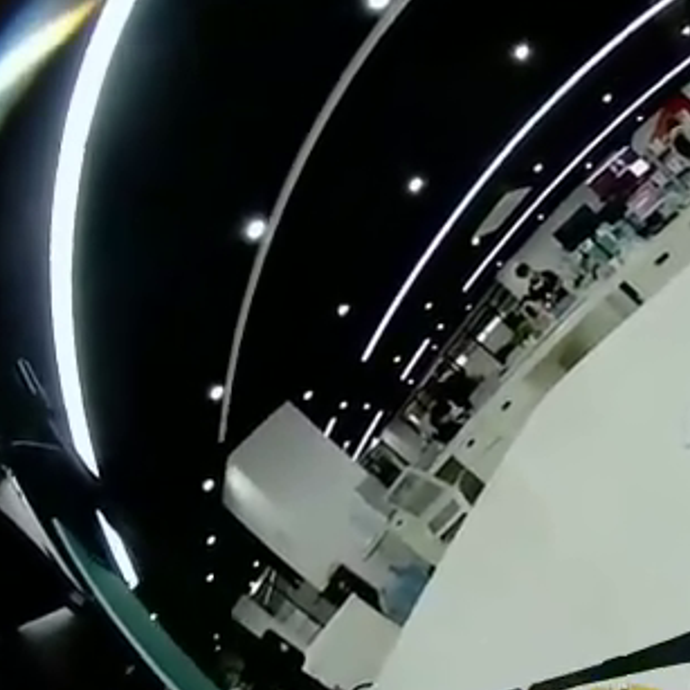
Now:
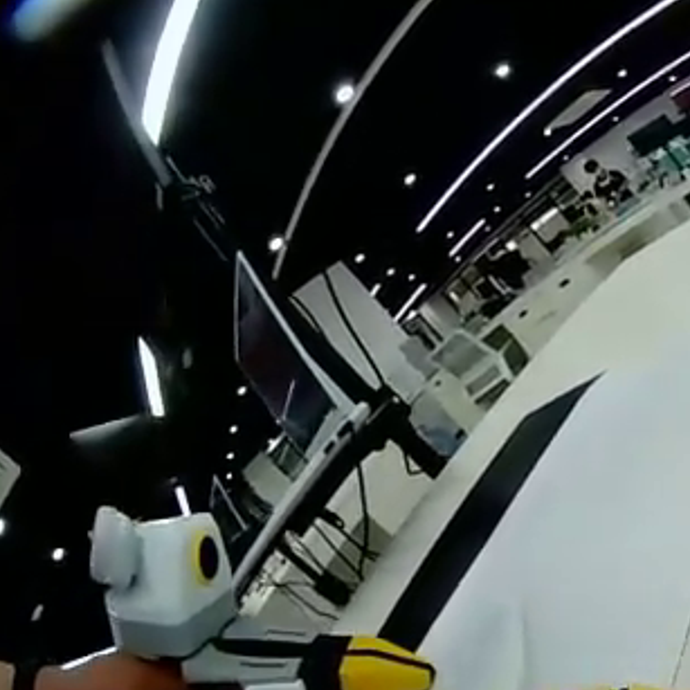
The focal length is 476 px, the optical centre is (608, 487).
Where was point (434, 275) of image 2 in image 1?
[390, 401]
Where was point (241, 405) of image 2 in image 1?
[213, 553]
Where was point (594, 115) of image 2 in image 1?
[519, 216]
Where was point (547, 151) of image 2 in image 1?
[479, 260]
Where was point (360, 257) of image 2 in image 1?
[308, 394]
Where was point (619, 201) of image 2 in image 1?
[555, 301]
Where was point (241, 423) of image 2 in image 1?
[217, 571]
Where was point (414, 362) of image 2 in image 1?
[373, 504]
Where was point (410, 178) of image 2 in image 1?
[343, 309]
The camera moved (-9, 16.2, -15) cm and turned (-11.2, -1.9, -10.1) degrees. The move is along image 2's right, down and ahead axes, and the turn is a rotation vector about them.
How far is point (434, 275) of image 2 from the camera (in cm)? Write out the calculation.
Match in image 1: (390, 401)
Lens distortion: too large to triangulate
Estimated depth: about 507.4 cm
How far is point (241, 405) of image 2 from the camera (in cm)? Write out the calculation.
Match in image 1: (213, 553)
Lens distortion: too large to triangulate
Estimated depth: about 442.5 cm
